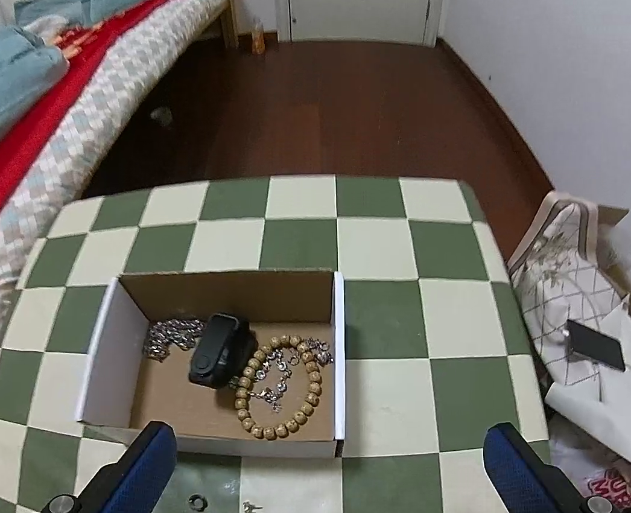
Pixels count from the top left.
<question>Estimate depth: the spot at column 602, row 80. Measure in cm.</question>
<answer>Its depth is about 69.2 cm.</answer>
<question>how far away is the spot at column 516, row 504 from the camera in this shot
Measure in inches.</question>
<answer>Estimated at 2.8 in.</answer>
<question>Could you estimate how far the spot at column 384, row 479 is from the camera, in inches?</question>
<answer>Around 9.1 in.</answer>
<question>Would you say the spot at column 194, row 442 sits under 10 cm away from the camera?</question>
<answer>no</answer>
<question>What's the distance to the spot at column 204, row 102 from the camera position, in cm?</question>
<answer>It's 148.2 cm away.</answer>
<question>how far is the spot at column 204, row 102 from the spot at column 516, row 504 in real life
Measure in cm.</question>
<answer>They're about 168.3 cm apart.</answer>
